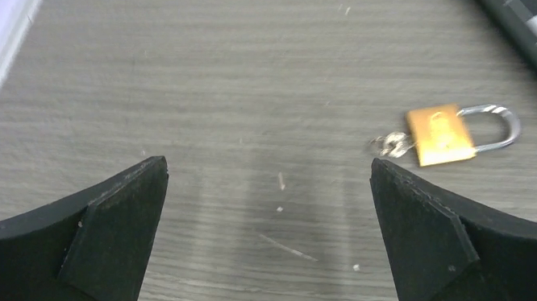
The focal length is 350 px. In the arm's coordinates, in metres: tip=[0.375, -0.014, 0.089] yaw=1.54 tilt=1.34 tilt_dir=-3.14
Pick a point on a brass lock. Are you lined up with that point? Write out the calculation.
Brass lock: pixel (444, 143)
Where the gripper would land if lowered vertically: (285, 208)
Gap right in the image: about 0.098 m
Gap up in the image: about 0.032 m
Image right, in the arm's axes = (cos(yaw), sin(yaw)) = (cos(1.54), sin(1.54)) = (0.031, 1.000)
Image up, in the arm's axes = (-sin(yaw), cos(yaw)) = (-1.000, 0.031)
Move = gap right * image right + gap up * image up = 0.098 * (0.031, 1.000) + 0.032 * (-1.000, 0.031) = (-0.029, 0.099) m
New position = tip + move = (0.375, -0.014) + (-0.029, 0.099) = (0.346, 0.085) m
Distance to move = sqrt((-0.029)^2 + 0.099^2) = 0.103 m
Lined up (within 0.02 m)? 0.103 >= 0.02, so no
